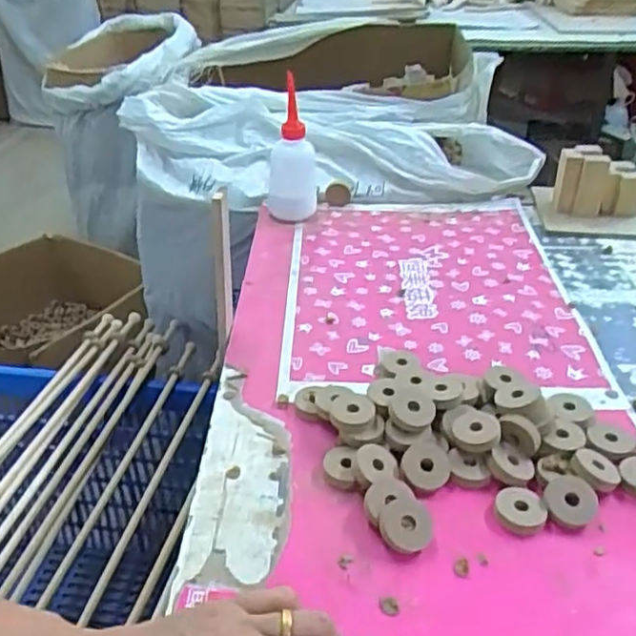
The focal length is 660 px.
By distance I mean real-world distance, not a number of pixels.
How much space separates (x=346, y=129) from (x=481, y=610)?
2.282ft

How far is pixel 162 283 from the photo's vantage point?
43.19 inches

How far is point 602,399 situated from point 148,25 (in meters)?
1.624

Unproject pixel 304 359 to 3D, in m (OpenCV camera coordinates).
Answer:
(-0.012, 0.038, 0.606)

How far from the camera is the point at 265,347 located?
2.042 ft

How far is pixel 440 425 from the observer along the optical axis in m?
0.510

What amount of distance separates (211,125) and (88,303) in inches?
31.04

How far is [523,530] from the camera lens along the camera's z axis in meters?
0.448

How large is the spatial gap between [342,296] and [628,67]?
1840 mm

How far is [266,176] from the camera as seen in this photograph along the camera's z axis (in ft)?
2.913

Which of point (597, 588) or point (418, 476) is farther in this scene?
point (418, 476)

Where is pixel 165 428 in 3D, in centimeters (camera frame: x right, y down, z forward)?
(-23.2, 16.8, 100.6)

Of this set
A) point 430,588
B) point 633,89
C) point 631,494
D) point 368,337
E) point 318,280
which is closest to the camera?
point 430,588

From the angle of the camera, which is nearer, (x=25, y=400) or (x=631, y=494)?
(x=631, y=494)

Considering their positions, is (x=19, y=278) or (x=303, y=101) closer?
(x=303, y=101)

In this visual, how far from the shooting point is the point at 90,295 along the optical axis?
1.582 meters

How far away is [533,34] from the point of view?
4.788 feet

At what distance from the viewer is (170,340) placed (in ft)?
3.545

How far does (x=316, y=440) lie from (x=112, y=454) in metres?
0.663

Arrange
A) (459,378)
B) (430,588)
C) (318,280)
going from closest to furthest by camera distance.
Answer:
(430,588) < (459,378) < (318,280)

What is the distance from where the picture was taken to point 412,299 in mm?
690

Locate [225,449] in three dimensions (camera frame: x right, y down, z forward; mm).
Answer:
(-71, 101, 509)

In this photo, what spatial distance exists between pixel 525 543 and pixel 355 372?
20.9 cm
